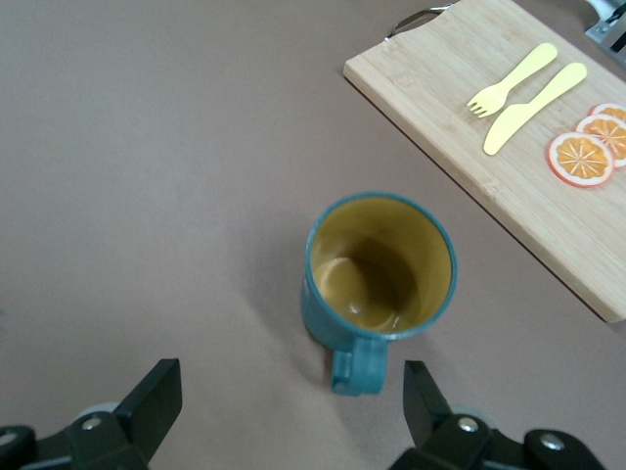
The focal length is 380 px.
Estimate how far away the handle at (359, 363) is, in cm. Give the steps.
Actual size ≈ 3.0 cm
Endpoints: (357, 395), (361, 337)
Size in the image = √((361 − 357)² + (395 − 337)²) = 58 px
Distance = focal length × actual size ÷ size in the image = 380 × 3.0 ÷ 58 = 19.7 cm
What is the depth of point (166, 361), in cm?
14.5
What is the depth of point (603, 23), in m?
0.455
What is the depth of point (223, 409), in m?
0.251
